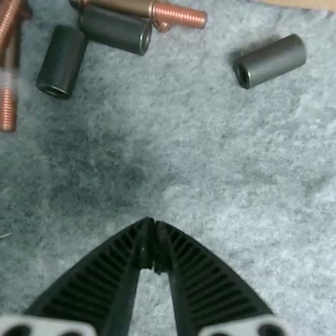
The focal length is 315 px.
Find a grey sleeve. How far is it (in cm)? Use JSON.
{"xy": [270, 61], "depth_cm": 16.2}
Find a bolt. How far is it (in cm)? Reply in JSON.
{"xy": [155, 12], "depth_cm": 16.4}
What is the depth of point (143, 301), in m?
0.16
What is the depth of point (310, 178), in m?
0.17
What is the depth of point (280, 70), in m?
0.17
